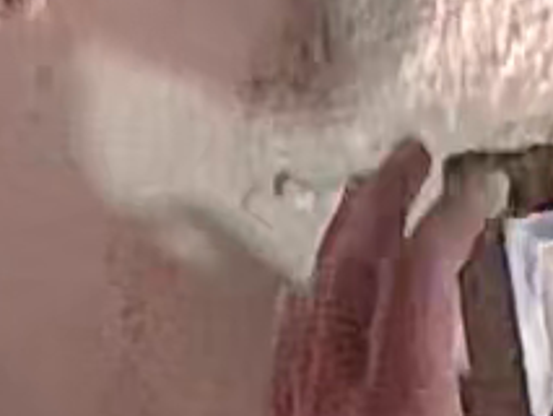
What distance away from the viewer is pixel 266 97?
1236 mm

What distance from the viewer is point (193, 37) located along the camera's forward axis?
1243 millimetres

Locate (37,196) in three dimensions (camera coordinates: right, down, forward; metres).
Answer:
(-0.182, -0.009, 1.264)

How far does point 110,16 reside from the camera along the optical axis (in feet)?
4.107

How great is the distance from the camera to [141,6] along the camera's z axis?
1249mm

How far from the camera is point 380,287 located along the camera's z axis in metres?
0.411

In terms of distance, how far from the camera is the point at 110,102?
4.108ft

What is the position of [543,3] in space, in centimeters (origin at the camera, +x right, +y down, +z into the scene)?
(18.6, -14.1, 114.1)

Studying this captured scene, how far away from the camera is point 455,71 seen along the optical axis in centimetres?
116.5

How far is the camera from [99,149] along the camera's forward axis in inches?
49.34

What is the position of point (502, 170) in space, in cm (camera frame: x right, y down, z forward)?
(16.3, -2.7, 118.3)

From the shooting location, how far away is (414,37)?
46.48 inches
